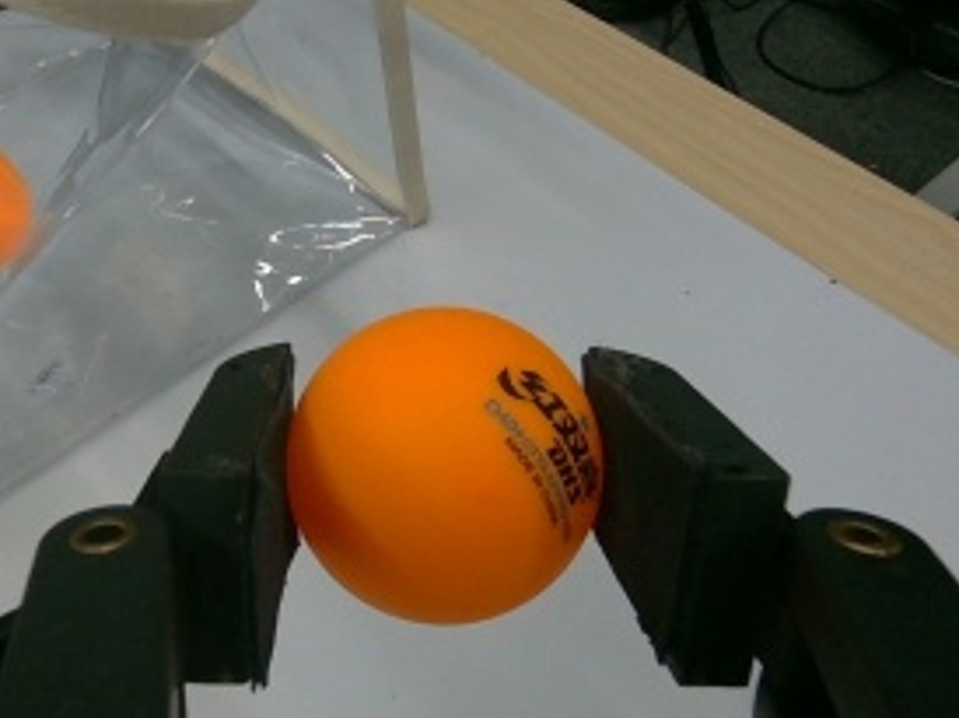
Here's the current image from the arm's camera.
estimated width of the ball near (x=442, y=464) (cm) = 3
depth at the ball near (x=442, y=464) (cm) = 7
